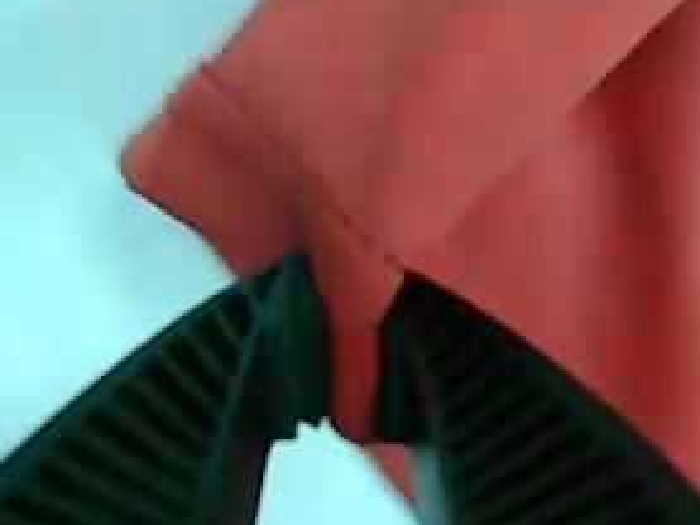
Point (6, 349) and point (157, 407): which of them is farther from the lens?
The farther one is point (6, 349).
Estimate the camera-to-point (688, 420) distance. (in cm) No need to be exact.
Depth: 19 centimeters.
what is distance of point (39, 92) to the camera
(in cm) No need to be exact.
Roughly 19 centimeters.
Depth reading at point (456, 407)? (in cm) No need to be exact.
Approximately 11 centimeters.
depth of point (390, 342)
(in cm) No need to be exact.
13 centimeters, roughly.
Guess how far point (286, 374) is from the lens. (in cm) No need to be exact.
12 centimeters or so.
